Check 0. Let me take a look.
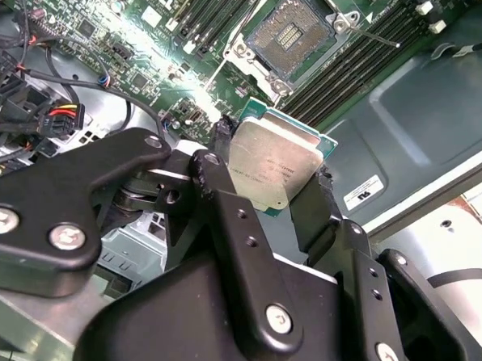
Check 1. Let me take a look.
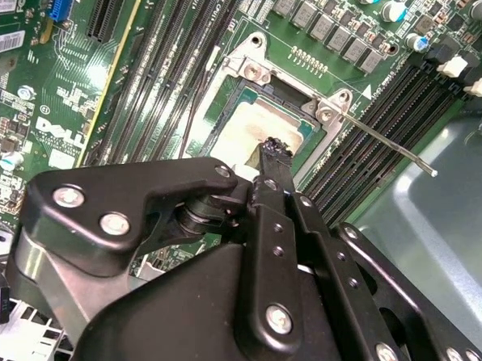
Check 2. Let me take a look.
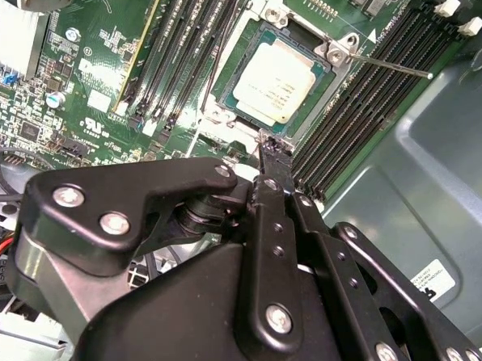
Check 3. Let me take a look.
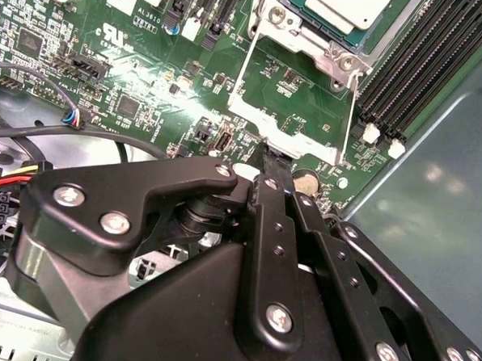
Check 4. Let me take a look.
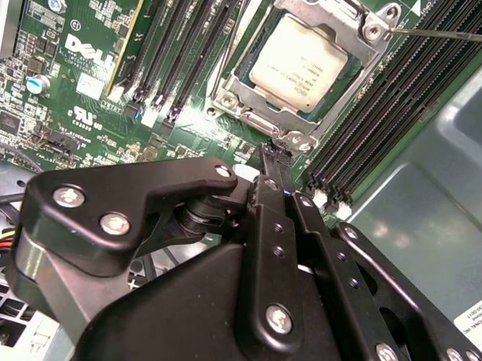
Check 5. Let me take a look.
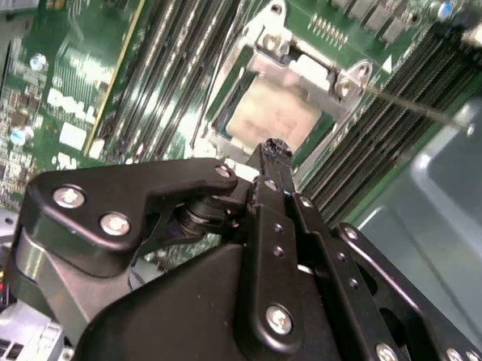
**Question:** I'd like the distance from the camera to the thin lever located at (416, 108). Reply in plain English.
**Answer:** From where the picture was taken, the thin lever located at (416, 108) is about 17.8cm away.

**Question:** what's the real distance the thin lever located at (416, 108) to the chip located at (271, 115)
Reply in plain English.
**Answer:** As the crow flies, the thin lever located at (416, 108) to the chip located at (271, 115) is 8.3cm.

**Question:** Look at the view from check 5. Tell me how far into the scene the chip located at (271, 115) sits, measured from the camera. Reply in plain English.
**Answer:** The distance between the camera and the chip located at (271, 115) comes out to 17.3cm.

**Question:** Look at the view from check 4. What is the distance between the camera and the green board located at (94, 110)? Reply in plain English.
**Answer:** The depth at the green board located at (94, 110) is 18.9cm.

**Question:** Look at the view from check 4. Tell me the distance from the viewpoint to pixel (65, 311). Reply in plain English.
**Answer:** Pixel (65, 311) lies at roughly 6.5cm from the camera.

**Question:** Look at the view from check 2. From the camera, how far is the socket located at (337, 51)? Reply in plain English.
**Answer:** The estimated depth of the socket located at (337, 51) from the camera is 19.2cm.

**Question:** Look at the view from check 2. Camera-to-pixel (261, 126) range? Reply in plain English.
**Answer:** The camera is separated from pixel (261, 126) by 22.0cm.

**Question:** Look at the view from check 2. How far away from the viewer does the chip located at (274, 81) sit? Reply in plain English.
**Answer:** The picture puts the chip located at (274, 81) at a depth of 20.1cm.

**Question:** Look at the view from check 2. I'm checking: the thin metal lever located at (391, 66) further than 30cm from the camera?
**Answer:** no

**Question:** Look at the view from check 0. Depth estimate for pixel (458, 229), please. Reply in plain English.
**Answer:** The range from the camera to pixel (458, 229) is 37.1cm.

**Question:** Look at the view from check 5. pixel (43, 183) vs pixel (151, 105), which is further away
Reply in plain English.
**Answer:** For pixel (43, 183) versus pixel (151, 105), the deeper object is pixel (151, 105).

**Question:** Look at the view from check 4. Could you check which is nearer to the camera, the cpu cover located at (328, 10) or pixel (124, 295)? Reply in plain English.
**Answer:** Comparing the cpu cover located at (328, 10) with pixel (124, 295), the nearer to the camera is pixel (124, 295).

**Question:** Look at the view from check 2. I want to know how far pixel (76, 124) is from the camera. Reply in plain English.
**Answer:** Pixel (76, 124) is at a depth of 22.3cm.

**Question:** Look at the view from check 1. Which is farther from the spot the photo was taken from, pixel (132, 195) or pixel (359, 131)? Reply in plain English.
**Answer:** Comparing pixel (359, 131) and pixel (132, 195), the more distant object is pixel (359, 131).

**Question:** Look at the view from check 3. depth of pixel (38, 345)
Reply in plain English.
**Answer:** The camera sees pixel (38, 345) at a depth of 17.9cm.

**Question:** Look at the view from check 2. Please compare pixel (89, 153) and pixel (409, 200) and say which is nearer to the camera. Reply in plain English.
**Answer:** Pixel (89, 153) and pixel (409, 200) differ in depth, and the closer of them is pixel (409, 200).

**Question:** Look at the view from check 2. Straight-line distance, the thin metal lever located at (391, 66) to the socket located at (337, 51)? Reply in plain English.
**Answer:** Straight-line distance, the thin metal lever located at (391, 66) to the socket located at (337, 51): 4.5cm.

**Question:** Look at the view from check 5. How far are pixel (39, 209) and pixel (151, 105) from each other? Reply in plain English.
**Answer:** In the real scene, pixel (39, 209) and pixel (151, 105) are separated by 12.1cm, point to point.

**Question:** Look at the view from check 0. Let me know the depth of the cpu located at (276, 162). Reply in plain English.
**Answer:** The distance between the lens and the cpu located at (276, 162) is 14.5cm.

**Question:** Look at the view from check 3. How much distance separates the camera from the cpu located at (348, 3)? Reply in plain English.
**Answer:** From the lens, the cpu located at (348, 3) is about 15.6cm away.

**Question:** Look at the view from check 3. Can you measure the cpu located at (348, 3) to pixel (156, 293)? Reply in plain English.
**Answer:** A straight line from the cpu located at (348, 3) to pixel (156, 293) would be 15.9cm long.

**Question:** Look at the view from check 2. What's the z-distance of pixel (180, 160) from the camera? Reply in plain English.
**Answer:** In camera coordinates, pixel (180, 160) has a depth of 10.7cm.

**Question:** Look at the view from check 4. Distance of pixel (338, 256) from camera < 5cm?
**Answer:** no

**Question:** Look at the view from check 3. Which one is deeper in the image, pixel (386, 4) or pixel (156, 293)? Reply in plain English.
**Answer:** Between pixel (386, 4) and pixel (156, 293), the one that lies farther from the camera is pixel (386, 4).

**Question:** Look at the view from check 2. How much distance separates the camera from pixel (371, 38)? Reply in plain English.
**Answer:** Pixel (371, 38) is at a depth of 19.5cm.

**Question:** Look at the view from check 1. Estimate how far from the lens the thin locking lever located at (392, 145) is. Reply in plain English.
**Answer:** Looking through the camera, the thin locking lever located at (392, 145) is about 18.1cm away.

